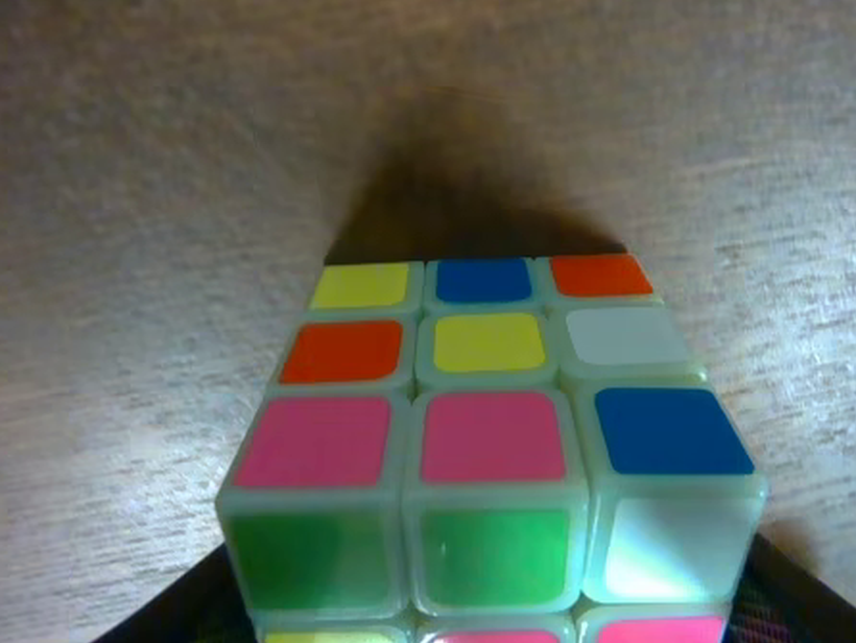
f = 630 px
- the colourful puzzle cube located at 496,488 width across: 0.018 meters
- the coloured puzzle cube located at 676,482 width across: 0.018 meters
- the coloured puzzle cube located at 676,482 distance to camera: 0.062 meters
